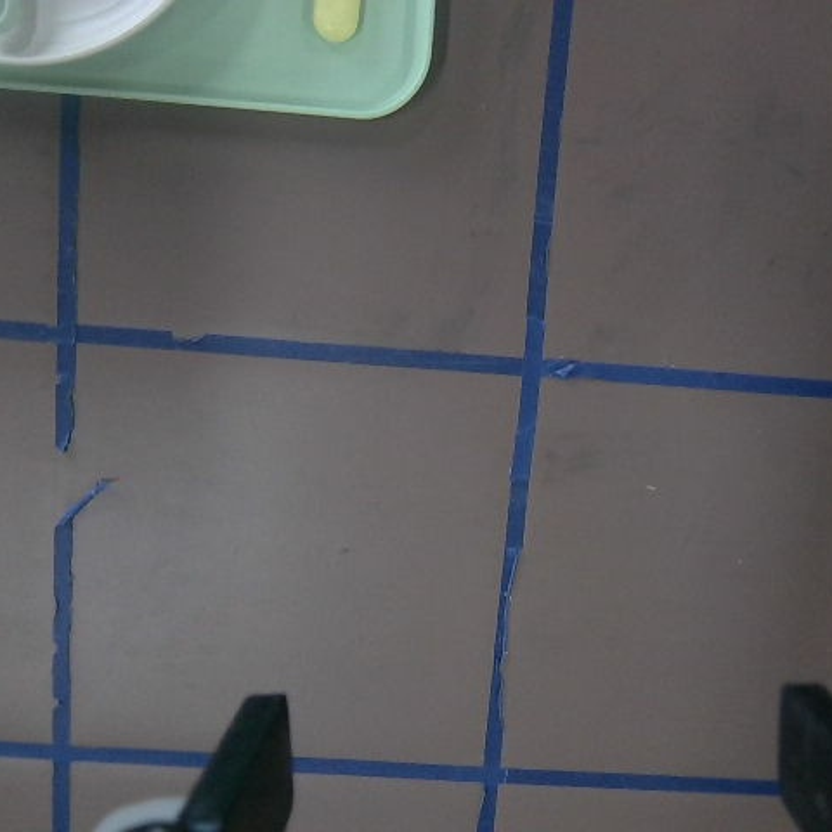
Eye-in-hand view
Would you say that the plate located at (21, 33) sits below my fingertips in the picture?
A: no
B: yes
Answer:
A
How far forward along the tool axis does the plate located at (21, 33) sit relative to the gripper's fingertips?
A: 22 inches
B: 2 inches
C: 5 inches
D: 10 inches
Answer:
D
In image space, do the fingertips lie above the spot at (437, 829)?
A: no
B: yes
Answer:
B
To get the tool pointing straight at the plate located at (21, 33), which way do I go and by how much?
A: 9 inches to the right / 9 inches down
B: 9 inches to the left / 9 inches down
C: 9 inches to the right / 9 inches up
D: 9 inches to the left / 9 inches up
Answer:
D
